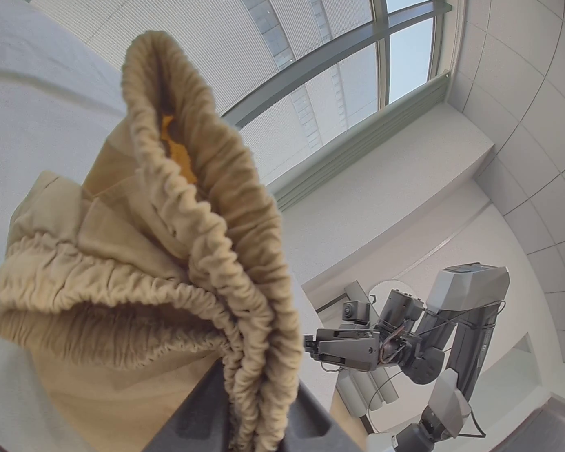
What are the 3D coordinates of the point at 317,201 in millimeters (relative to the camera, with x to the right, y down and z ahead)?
(358, -250, 2194)

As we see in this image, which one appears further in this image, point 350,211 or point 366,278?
point 366,278

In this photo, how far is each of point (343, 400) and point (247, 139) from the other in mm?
2693

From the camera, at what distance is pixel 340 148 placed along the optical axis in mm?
1895

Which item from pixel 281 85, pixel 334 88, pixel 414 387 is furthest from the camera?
pixel 414 387

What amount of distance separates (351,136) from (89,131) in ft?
6.389

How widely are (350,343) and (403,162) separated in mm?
2329

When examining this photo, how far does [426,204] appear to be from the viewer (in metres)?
2.004

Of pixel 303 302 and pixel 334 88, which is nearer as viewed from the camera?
pixel 303 302

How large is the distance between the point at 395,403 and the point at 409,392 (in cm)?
22.3

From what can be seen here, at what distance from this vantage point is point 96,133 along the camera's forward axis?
0.296 meters

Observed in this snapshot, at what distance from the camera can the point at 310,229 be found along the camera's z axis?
2137mm

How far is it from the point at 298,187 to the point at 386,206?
2.876ft

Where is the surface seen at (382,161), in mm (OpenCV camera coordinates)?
(1046, -672, 2117)

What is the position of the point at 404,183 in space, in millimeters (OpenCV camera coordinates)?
(1223, -437, 2005)

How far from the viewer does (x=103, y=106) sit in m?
0.362

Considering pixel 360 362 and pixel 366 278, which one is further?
pixel 366 278

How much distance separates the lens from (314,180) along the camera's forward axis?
81.85 inches

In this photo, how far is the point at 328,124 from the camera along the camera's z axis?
1840 millimetres

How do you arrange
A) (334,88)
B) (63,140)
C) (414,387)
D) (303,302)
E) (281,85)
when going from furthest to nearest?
(414,387), (334,88), (281,85), (303,302), (63,140)

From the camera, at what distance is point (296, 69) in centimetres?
126.0

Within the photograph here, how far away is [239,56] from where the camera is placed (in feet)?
3.518

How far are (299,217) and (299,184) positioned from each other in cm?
36.3
